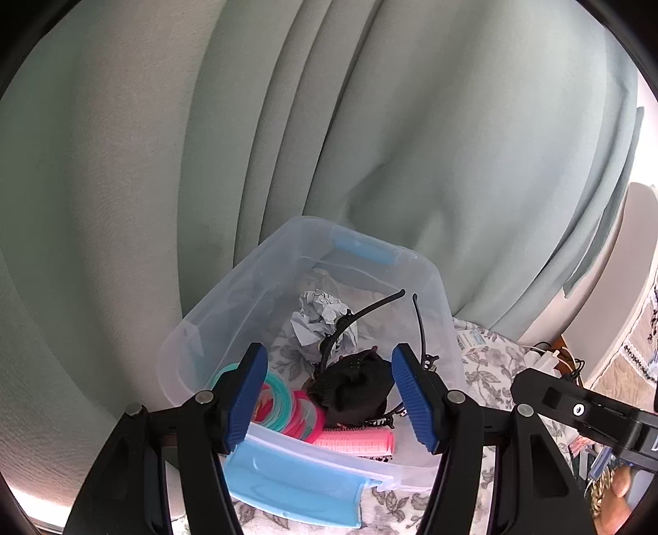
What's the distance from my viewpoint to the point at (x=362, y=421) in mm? Around 181 mm.
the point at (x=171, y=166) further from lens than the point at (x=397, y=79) Nope.
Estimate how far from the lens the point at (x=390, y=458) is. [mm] Around 168 mm.
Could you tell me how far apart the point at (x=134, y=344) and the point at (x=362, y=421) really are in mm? Around 180 mm.
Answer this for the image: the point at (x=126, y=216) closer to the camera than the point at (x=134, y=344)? Yep.
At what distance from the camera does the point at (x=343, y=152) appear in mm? Around 365 mm.
